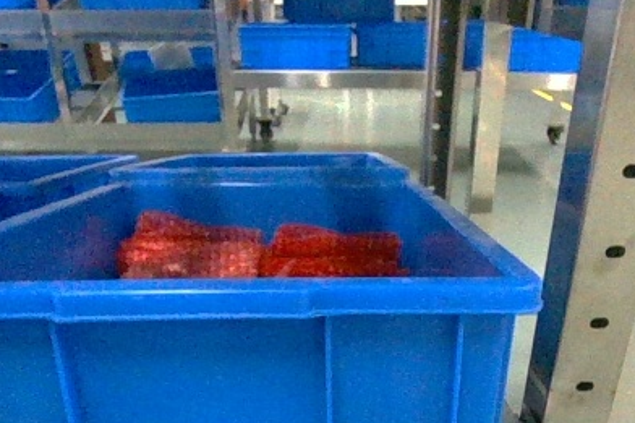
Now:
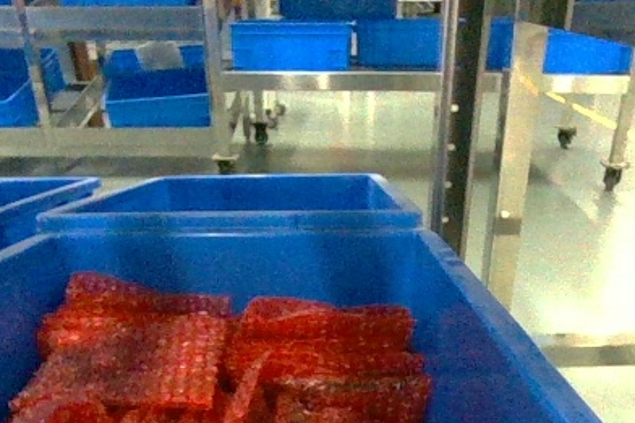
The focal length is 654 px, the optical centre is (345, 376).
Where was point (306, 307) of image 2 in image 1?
[321, 232]
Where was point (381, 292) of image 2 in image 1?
[377, 227]
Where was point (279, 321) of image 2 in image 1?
[300, 241]
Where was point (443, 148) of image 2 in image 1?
[428, 126]
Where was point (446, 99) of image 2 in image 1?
[430, 85]
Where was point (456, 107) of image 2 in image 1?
[438, 92]
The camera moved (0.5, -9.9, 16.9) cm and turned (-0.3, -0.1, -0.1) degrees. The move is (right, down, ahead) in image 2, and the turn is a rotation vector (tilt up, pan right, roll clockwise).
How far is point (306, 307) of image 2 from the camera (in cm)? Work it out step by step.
Same point in image 1: (321, 232)
Lens distortion: small
With the camera's turn undone = (321, 232) rotated by (0.3, 0.1, 0.1) degrees = (322, 228)
Shift in y = 228 − 307 = -79 px
Pixels from centre = 228 − 376 = -148 px
Depth = (focal length × move down − pixels from centre × move ahead) / shift = (654 × (-9.9) − (-148) × 16.9) / (-79) = (-6474.6 − (-2501.2)) / (-79) = -3973.4 / (-79) = 50.3 cm
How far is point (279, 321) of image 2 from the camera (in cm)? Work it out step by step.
Same point in image 1: (300, 241)
Lens distortion: small
With the camera's turn undone = (300, 241) rotated by (0.3, 0.1, 0.1) degrees = (301, 237)
Shift in y = 237 − 321 = -84 px
Pixels from centre = 237 − 376 = -139 px
Depth = (focal length × move down − pixels from centre × move ahead) / shift = (654 × (-9.9) − (-139) × 16.9) / (-84) = (-6474.6 − (-2349.1)) / (-84) = -4125.5 / (-84) = 49.1 cm
